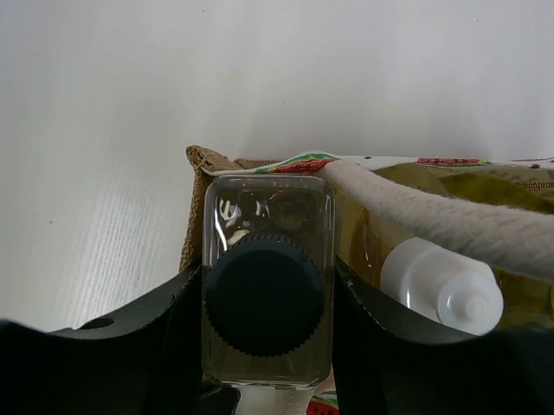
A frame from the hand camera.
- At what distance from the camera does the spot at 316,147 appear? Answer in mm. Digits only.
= 276
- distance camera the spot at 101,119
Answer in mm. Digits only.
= 277
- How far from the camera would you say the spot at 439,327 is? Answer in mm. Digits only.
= 73
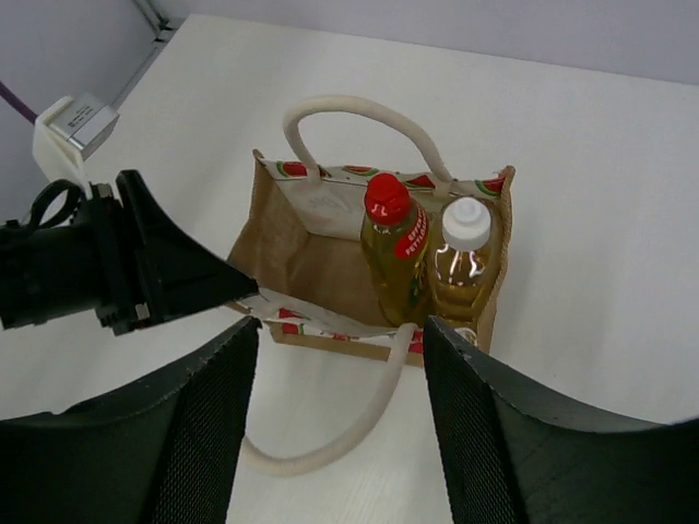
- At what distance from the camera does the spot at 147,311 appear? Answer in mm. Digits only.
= 267
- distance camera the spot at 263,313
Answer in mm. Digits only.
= 324
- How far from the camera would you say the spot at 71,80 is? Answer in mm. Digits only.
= 708
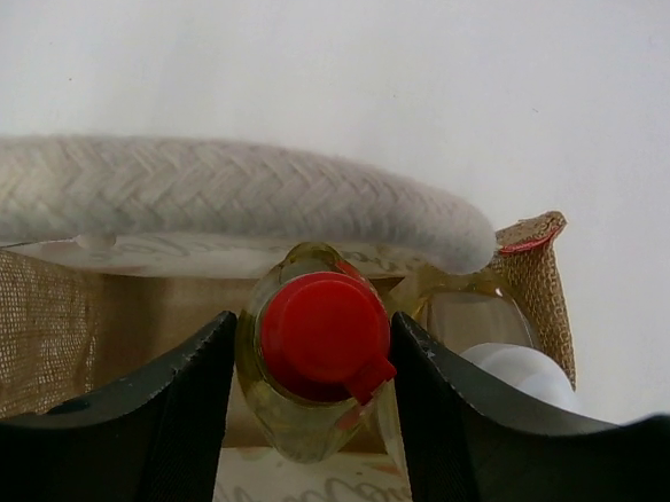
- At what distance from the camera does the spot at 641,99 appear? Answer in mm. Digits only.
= 348
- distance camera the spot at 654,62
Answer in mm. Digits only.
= 355
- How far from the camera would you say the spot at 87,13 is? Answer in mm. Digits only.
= 314
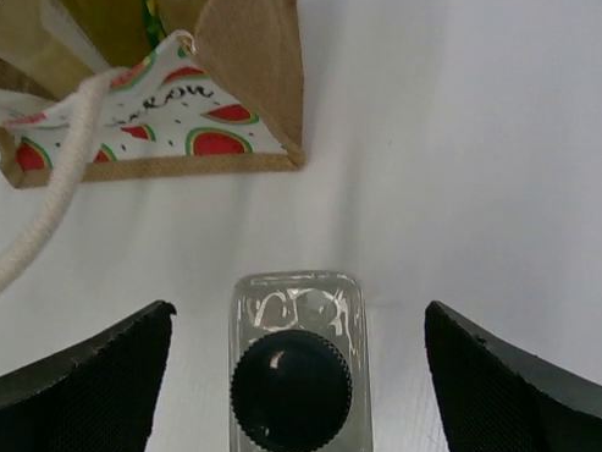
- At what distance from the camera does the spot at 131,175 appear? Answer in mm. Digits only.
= 349
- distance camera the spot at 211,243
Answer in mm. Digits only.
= 334
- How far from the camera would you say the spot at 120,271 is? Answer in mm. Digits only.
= 338
